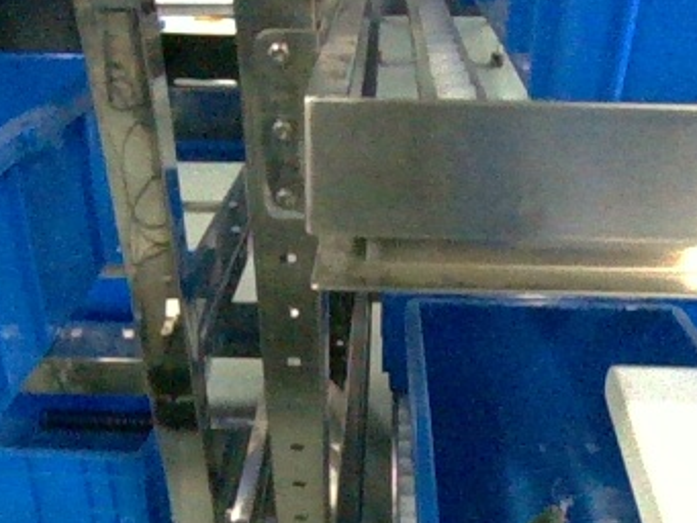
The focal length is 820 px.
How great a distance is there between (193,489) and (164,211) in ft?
0.91

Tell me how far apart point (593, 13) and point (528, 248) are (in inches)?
4.65

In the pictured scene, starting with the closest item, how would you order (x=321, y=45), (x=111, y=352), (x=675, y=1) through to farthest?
(x=675, y=1), (x=321, y=45), (x=111, y=352)

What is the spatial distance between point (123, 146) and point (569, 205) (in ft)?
0.90

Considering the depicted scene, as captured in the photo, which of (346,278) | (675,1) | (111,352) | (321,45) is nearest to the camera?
(675,1)

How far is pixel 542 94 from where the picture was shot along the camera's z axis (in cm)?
42.0

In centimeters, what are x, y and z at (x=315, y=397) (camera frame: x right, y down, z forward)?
(-2.8, 11.5, 68.4)

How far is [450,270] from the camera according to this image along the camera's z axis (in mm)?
449

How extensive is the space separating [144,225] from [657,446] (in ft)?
1.14

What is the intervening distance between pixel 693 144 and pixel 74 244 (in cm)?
45.3

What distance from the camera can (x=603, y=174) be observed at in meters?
0.41

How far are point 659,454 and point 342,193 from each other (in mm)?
227

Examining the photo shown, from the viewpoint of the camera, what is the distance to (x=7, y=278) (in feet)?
1.73

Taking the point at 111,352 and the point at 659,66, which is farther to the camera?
the point at 111,352

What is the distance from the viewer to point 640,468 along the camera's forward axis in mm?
451

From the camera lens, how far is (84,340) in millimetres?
636

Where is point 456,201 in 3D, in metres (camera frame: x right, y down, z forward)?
(0.053, -0.029, 0.420)

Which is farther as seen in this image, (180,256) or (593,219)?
(180,256)

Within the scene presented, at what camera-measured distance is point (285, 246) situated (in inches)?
23.54

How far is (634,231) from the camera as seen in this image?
42.4 cm

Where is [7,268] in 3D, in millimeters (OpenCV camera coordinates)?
(-219, 5, 527)

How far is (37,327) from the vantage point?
22.95 inches

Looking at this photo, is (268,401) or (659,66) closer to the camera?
(659,66)
